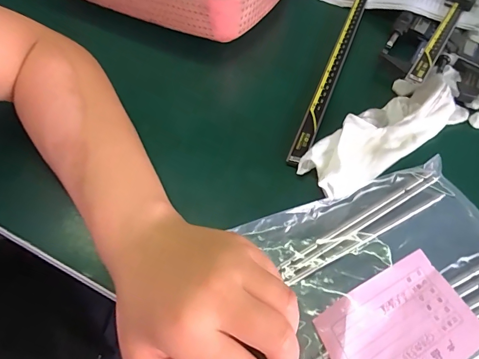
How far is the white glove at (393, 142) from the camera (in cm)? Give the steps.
Edges: (300, 174), (456, 72)
True size ≈ 16.6 cm
Size in pixels = √((456 - 300)² + (174 - 72)²) = 186 px
Focal length ≈ 370 px
Distance from the camera = focal length · true size / size in pixels = 370 · 16.6 / 186 = 33.0 cm
